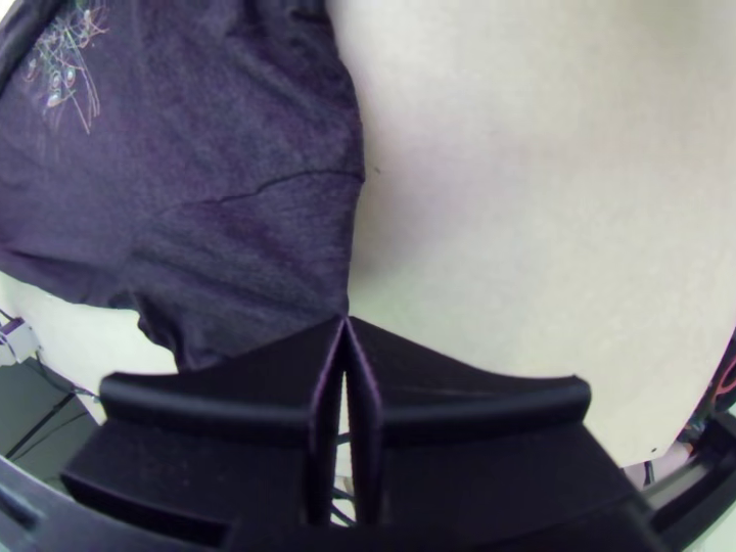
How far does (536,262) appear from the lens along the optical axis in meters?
0.178

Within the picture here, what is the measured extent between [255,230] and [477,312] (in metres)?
0.137

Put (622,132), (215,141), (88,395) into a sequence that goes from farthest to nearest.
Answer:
(88,395) > (215,141) > (622,132)

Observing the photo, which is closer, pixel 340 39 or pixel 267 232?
pixel 340 39

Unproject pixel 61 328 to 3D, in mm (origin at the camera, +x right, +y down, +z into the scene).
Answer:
(-417, 90, 344)

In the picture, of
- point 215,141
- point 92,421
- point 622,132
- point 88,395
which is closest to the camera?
point 622,132

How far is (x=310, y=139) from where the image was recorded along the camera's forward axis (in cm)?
15.7

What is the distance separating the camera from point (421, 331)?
0.213m

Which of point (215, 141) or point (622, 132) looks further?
point (215, 141)

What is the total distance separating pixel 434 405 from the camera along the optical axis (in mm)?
43

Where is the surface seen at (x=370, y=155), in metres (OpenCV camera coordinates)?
(0.002, -0.060, 0.169)

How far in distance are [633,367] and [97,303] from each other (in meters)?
0.460

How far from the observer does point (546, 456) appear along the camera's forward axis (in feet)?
0.134

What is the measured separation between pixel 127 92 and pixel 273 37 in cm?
12.6

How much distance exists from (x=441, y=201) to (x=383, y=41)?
86 millimetres

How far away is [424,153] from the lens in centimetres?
16.4

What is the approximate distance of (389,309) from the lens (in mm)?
209

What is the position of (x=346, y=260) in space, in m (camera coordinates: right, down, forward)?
(-0.012, -0.009, 0.190)

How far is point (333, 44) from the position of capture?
0.471 ft

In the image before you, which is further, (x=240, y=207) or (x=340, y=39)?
(x=240, y=207)

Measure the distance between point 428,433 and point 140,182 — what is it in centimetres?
23.2

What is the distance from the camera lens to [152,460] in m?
0.036

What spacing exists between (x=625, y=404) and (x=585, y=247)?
15.8 centimetres
